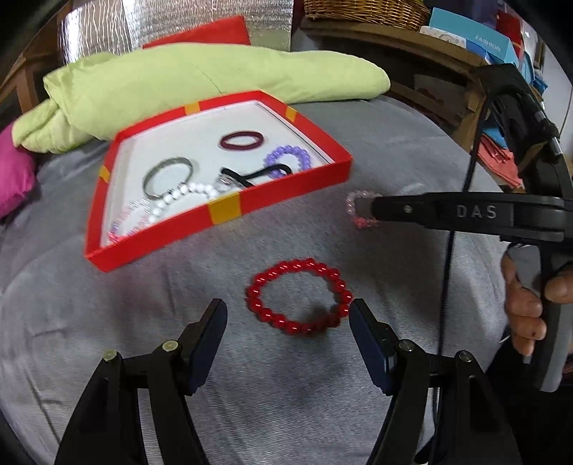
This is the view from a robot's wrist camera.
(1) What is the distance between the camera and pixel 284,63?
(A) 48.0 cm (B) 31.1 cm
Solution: B
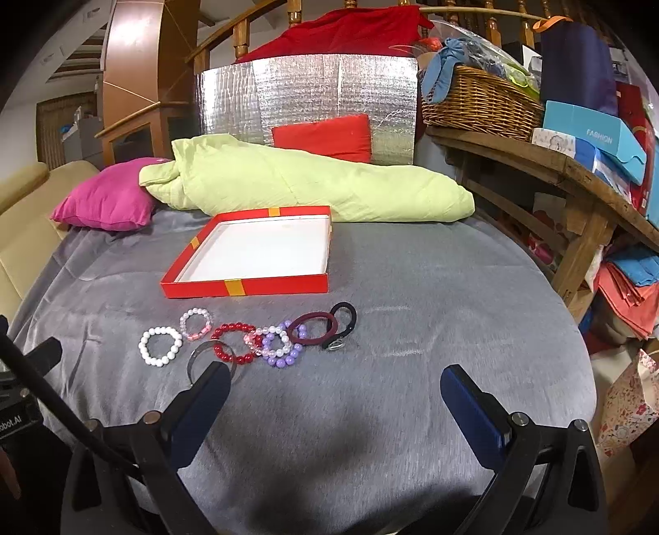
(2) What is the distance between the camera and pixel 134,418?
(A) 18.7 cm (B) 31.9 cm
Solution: A
